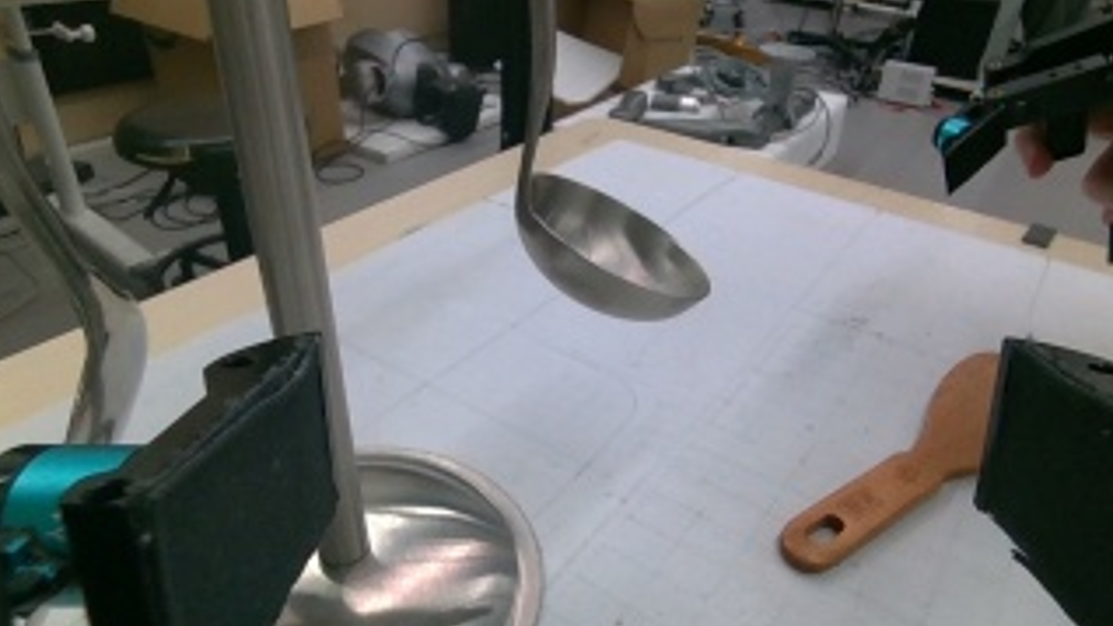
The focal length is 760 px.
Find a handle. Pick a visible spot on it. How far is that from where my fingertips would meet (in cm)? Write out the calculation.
Where the fingertips would meet: at (646, 382), depth ≈ 11.4 cm
Handle: at (855, 512), depth ≈ 32.2 cm
Forward = object depth - fingertip depth = 32.2 - 11.4 = 20.8 cm
Right of the fingertips ≈ 10.7 cm
Down from the fingertips ≈ 6.9 cm
Distance = sqrt(forward^2 + right^2 + down^2) = sqrt(20.8^2 + 10.7^2 + 6.9^2) = 24.4 cm
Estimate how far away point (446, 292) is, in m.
0.475
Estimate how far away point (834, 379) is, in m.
0.421
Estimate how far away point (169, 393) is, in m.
0.378
